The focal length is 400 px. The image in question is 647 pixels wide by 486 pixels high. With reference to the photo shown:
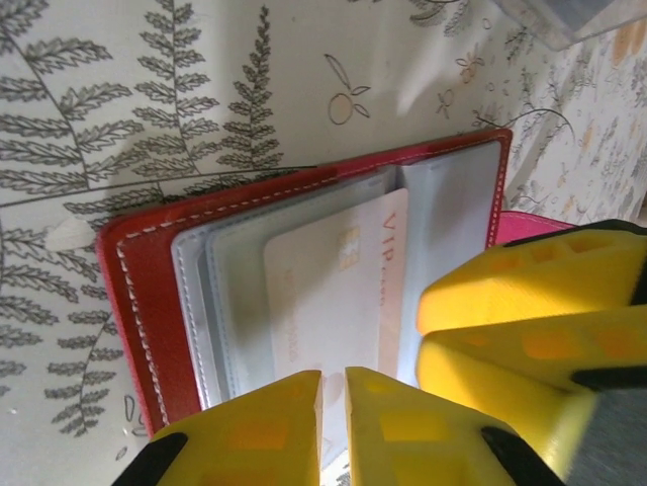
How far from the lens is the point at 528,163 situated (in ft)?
0.667

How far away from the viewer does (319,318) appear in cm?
11.0

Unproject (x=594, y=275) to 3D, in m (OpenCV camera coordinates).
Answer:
(0.074, 0.009, 0.108)

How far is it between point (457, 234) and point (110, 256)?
124mm

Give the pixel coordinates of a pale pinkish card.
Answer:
(329,282)

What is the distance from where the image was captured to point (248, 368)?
97mm

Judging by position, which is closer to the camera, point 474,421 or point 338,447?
point 474,421

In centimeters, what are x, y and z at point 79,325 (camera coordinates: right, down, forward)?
(-4.7, 1.5, 7.4)

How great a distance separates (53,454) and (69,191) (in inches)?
2.09

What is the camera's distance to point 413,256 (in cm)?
13.7

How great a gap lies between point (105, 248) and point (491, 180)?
0.475 ft

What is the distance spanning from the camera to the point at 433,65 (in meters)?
0.124

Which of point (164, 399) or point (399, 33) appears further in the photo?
point (399, 33)

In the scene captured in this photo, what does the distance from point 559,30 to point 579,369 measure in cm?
15.7

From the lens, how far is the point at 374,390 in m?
0.078

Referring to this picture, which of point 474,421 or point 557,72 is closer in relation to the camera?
point 474,421

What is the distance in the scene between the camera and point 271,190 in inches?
3.59

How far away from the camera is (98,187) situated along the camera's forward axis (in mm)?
69
